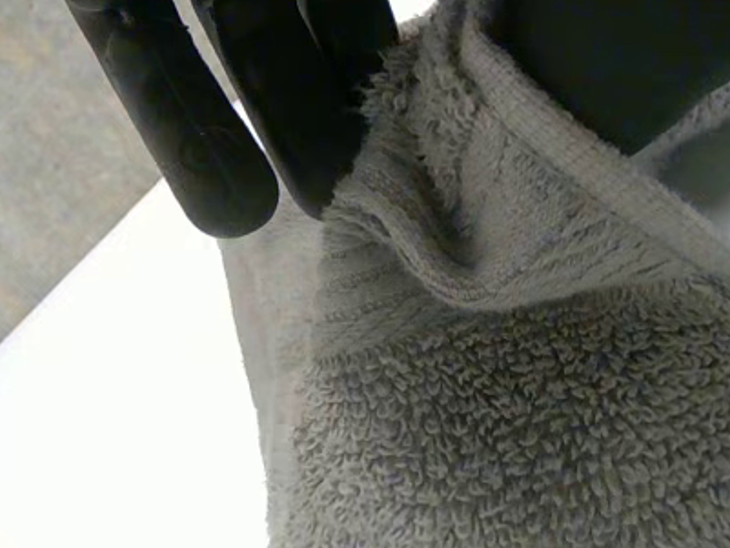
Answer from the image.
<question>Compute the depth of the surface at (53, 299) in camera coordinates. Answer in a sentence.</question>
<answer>The camera is 61.7 centimeters from the surface at (53, 299).</answer>
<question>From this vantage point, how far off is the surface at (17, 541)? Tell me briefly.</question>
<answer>Around 38.4 centimeters.</answer>
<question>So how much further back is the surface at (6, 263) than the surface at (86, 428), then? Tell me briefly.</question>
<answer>Looks like 19.7 centimeters.</answer>
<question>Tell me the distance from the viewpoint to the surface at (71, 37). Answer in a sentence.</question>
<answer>Its depth is about 57.5 centimeters.</answer>
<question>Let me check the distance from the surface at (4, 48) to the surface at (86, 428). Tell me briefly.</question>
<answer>Roughly 32.2 centimeters.</answer>
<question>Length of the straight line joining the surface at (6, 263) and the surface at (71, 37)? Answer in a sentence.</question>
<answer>My estimate is 19.6 centimeters.</answer>
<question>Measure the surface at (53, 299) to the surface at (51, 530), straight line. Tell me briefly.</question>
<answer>roughly 29.0 centimeters</answer>
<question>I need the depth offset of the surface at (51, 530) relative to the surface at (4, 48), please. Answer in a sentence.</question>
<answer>Depth difference is -19.4 centimeters.</answer>
